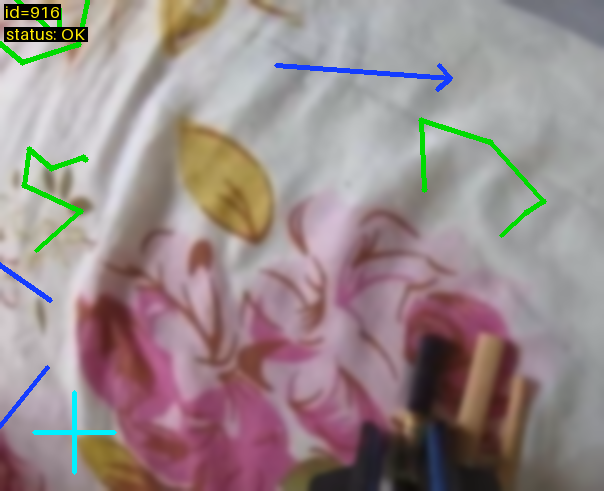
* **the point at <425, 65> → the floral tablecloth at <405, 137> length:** 2.8 cm
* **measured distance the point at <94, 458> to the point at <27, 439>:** 3.8 cm
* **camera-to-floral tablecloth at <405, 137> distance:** 13.2 cm
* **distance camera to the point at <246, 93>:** 14.7 cm
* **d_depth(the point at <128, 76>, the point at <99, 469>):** 2.5 cm
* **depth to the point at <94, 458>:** 13.8 cm
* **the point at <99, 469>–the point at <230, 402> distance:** 6.1 cm
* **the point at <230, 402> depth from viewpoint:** 13.0 cm
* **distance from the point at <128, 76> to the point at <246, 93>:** 5.4 cm
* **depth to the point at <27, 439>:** 14.7 cm
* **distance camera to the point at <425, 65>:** 13.6 cm
